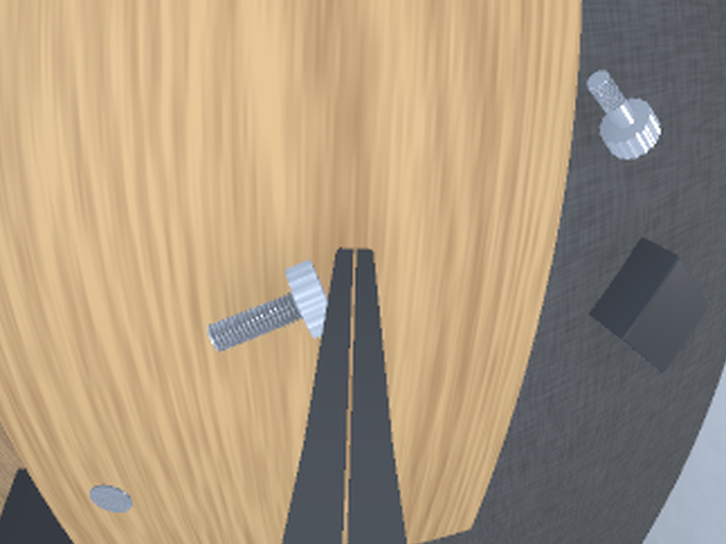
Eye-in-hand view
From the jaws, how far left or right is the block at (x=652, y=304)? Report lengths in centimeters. 16.0 centimeters right.
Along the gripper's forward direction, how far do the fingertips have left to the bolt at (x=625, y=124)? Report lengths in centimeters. 6.4 centimeters.
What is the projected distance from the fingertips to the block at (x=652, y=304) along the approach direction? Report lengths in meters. 0.026 meters.
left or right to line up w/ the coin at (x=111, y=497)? Left.
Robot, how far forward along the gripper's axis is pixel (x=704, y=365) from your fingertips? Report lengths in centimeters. 5.0 centimeters.
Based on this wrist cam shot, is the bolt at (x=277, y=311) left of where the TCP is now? Yes.
